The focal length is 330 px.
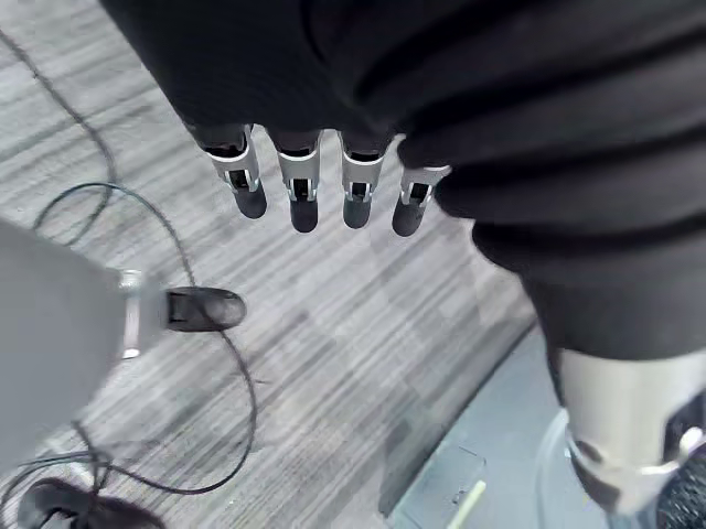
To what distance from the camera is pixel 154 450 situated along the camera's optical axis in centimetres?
47.6

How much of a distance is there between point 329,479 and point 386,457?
105mm

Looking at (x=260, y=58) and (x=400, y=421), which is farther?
(x=400, y=421)

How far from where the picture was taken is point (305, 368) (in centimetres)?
55.6

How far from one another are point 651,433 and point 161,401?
0.55 metres

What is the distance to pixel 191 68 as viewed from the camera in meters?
0.07

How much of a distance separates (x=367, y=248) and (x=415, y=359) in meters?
0.23

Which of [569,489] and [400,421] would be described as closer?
[569,489]

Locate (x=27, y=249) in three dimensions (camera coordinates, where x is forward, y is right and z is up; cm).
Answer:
(16.9, -17.1, 1.3)

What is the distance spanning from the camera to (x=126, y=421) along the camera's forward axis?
465 mm

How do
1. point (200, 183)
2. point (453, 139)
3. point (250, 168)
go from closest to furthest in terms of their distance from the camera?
point (453, 139) < point (250, 168) < point (200, 183)

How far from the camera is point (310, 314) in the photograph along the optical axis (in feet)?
1.85

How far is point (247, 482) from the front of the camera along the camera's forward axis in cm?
51.6

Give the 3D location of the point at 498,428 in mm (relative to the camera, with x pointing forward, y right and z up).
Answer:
(576, 235, -264)

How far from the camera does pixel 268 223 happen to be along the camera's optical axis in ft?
1.80

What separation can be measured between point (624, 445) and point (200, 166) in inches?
22.40

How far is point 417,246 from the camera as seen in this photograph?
2.140ft

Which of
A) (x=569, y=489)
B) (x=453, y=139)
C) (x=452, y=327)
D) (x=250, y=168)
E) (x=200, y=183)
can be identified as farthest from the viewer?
(x=452, y=327)

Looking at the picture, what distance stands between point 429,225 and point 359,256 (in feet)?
0.55

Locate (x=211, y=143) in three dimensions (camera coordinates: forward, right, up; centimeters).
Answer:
(11.5, -5.2, 4.5)

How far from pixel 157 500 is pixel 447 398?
49.2 centimetres

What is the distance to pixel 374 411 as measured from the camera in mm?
590

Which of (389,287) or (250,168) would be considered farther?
(389,287)
